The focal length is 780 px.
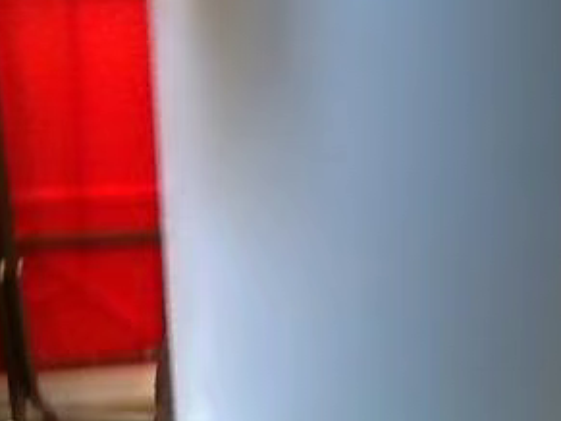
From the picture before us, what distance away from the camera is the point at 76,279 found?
1.048 m

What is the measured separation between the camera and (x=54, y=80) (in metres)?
0.924

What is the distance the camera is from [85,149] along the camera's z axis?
971 millimetres

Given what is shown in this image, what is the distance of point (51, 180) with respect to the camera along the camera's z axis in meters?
0.979

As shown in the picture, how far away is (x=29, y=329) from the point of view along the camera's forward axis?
3.492ft
